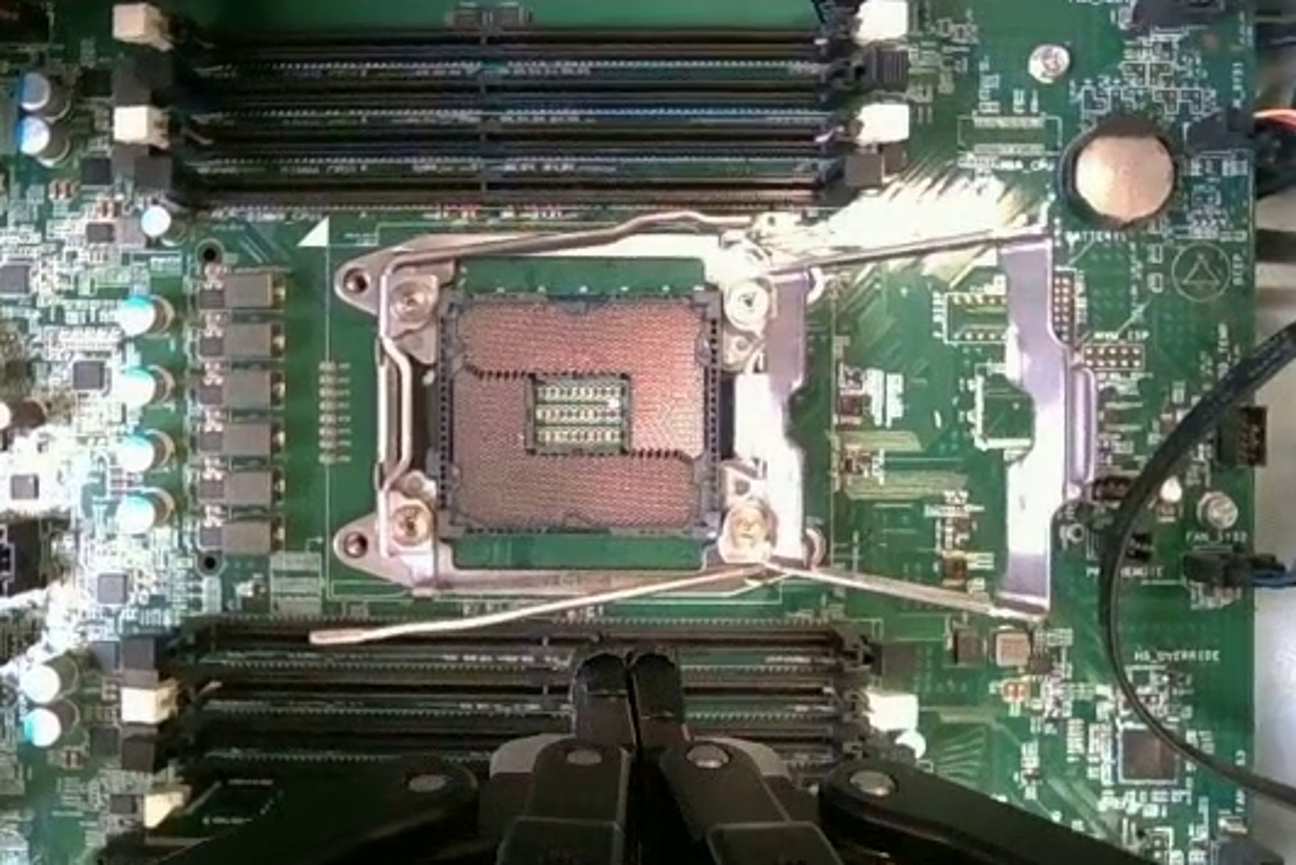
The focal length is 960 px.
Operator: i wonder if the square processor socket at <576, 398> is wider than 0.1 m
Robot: nope
